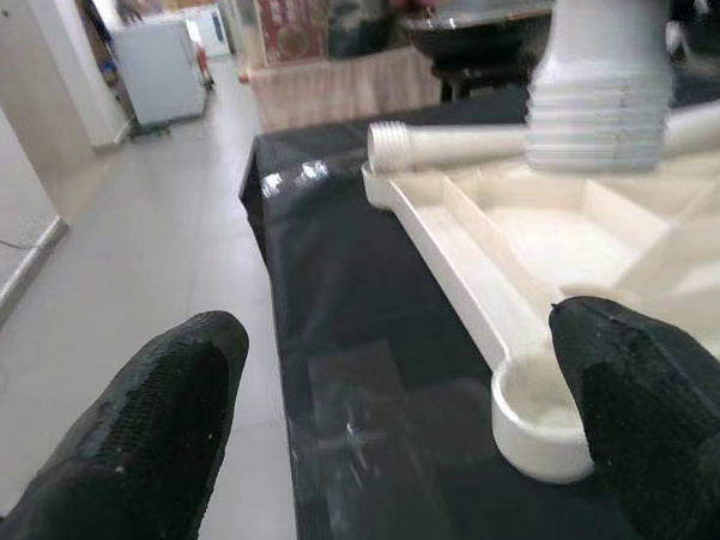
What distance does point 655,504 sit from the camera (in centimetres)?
6.8

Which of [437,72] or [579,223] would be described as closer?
[579,223]

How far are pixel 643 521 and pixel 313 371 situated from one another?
10.77 inches

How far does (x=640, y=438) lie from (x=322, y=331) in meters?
0.302

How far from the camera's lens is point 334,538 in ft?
0.772

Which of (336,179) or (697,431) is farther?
(336,179)

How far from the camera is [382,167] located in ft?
1.556

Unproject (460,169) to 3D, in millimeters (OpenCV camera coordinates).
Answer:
(99, -98, 480)

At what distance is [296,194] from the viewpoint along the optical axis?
57.4 centimetres

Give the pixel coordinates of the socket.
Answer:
(538, 412)

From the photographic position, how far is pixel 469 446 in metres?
0.266

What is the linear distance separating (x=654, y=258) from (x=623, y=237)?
55 millimetres

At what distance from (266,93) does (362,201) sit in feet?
3.053

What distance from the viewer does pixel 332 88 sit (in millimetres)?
1357

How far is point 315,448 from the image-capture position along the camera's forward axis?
0.280 metres

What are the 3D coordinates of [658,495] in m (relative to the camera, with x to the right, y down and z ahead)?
(0.042, 0.032, 0.067)

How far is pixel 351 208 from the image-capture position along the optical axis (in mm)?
527

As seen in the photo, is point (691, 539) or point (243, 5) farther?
point (243, 5)
